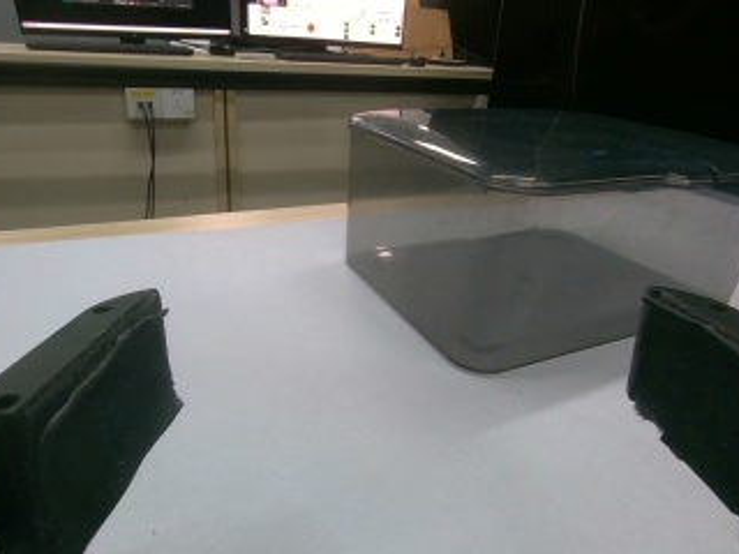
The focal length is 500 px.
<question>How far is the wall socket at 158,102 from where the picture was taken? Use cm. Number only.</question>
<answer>128.2</answer>
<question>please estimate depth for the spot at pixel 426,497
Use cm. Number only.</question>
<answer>18.8</answer>
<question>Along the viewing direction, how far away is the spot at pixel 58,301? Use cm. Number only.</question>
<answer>28.9</answer>
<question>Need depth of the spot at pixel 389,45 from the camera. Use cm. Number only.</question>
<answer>185.4</answer>
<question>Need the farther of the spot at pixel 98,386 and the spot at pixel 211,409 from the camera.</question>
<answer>spot at pixel 211,409</answer>
